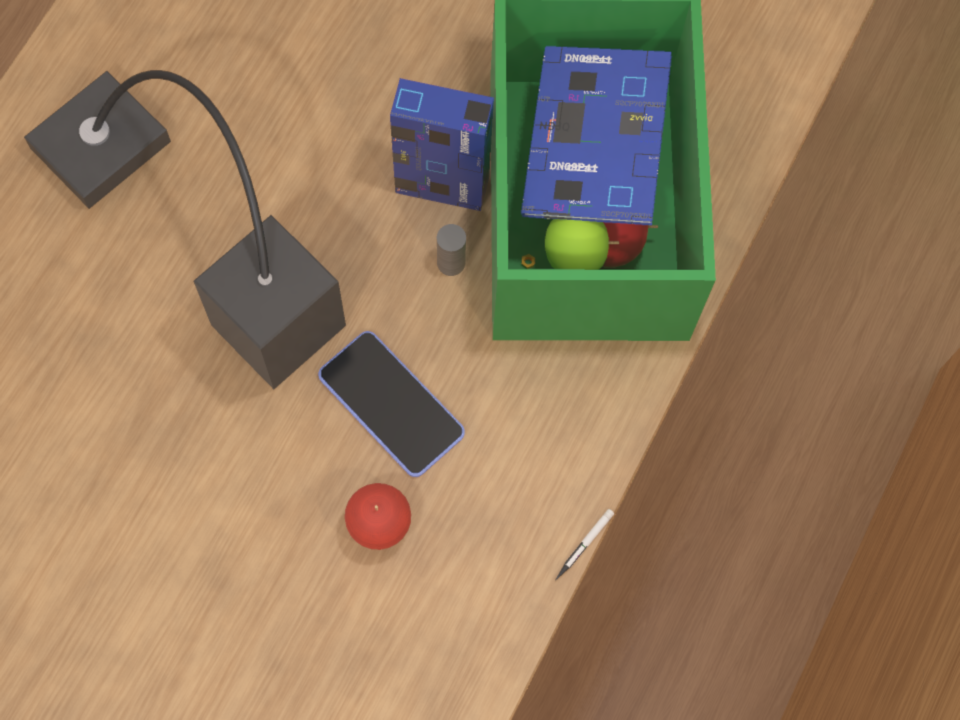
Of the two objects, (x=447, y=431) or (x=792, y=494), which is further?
(x=792, y=494)

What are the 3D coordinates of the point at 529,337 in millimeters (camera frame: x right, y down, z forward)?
(50, -23, 1652)

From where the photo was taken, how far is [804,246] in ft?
8.906

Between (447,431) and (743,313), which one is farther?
(743,313)

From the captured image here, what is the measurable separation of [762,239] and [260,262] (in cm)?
137.0

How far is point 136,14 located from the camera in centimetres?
176.9

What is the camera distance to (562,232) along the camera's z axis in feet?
5.138

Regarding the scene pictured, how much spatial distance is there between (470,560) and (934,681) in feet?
1.518

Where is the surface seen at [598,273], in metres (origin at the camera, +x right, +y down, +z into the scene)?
(0.108, -0.079, 1.503)

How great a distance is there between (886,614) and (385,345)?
77.7 cm

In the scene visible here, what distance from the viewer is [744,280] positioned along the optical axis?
2.693 m

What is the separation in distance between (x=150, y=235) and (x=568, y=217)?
0.440m

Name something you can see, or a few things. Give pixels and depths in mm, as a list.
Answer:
- phone [391,404]: 1628 mm
- box [441,143]: 1573 mm

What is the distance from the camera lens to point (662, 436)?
2.607m

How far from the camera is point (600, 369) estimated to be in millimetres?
1653

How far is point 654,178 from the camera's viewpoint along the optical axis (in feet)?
5.119

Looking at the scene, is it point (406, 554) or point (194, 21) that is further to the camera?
point (194, 21)

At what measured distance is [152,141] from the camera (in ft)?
5.543
